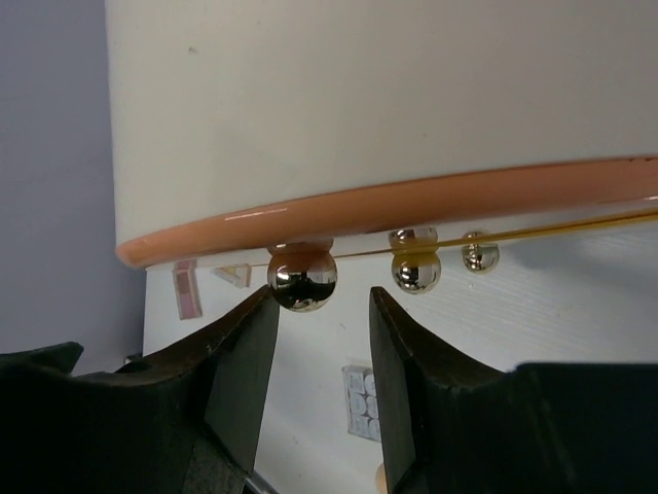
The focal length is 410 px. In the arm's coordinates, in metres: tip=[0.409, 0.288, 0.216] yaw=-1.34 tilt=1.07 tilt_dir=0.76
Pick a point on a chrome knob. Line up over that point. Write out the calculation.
Chrome knob: pixel (302, 280)
Where the gripper would land: (473, 274)
Offset right in the image ≈ 0.017 m, ignoring height (the point only appears left of the landing spot because of the viewpoint)
Offset up in the image ≈ 0.009 m
Image right, in the arm's axes = (cos(yaw), sin(yaw)) = (cos(-1.34), sin(-1.34)) = (0.229, -0.973)
Image up, in the arm's axes = (-sin(yaw), cos(yaw)) = (0.973, 0.229)
Move = offset right × image right + offset up × image up = 0.017 × (0.229, -0.973) + 0.009 × (0.973, 0.229) = (0.013, -0.014) m
Goal = tip + move = (0.409, 0.288) + (0.013, -0.014) = (0.422, 0.274) m
Length of the move = √(0.013² + (-0.014)²) = 0.019 m
Already lined up (within 0.02 m)? 0.019 < 0.02, so yes
